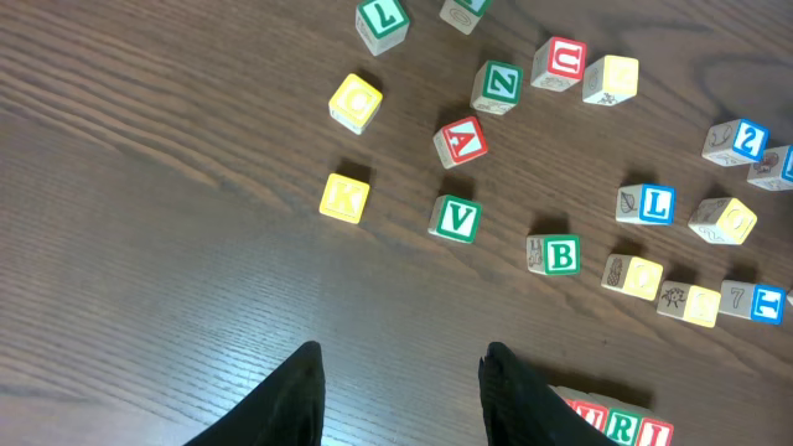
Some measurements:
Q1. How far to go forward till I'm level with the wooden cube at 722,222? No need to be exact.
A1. Roughly 0.23 meters

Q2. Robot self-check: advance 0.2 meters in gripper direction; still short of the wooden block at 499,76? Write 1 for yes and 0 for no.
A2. 1

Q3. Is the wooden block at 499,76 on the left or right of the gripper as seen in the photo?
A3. Right

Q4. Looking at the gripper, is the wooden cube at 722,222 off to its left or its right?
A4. Right

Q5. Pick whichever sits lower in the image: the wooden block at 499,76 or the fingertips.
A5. The fingertips

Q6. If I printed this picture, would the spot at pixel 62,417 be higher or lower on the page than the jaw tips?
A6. Lower

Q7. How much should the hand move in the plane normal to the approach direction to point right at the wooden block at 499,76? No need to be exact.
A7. Right by 0.08 meters; up by 0.04 meters

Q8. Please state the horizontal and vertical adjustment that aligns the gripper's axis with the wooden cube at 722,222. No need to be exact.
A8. Right by 0.27 meters; down by 0.07 meters

